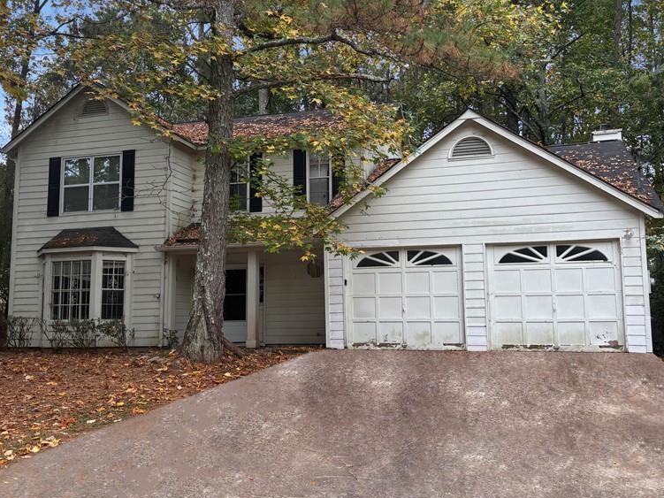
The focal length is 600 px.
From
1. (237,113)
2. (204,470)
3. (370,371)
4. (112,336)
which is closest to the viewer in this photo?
(204,470)

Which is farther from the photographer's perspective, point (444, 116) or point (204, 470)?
point (444, 116)

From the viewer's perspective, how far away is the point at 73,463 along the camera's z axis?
655 centimetres

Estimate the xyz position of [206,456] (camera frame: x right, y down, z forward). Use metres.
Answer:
(-1.43, 2.36, 6.91)

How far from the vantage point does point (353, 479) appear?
20.6 feet

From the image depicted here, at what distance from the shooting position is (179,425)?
25.7 ft

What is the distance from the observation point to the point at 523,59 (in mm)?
16283

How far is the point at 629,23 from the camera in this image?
2139cm

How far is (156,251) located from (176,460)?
342 inches

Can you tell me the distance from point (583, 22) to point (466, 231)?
13423 millimetres

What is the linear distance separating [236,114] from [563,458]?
835 inches

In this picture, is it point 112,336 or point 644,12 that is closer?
point 112,336

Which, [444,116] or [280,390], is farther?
[444,116]

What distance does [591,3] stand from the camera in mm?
20765

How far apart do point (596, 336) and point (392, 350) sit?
3.85 meters

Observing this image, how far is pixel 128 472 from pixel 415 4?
7.83m

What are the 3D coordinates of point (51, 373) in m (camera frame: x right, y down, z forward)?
(-5.05, 2.24, 10.89)

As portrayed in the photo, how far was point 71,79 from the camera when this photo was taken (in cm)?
1525

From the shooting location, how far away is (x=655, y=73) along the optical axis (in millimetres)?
15550

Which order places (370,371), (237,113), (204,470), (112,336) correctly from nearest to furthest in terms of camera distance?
1. (204,470)
2. (370,371)
3. (112,336)
4. (237,113)

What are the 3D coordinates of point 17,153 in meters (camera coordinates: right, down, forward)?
(-8.51, -2.59, 16.12)

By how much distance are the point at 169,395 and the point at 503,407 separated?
4975mm

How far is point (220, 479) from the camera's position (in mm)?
6313
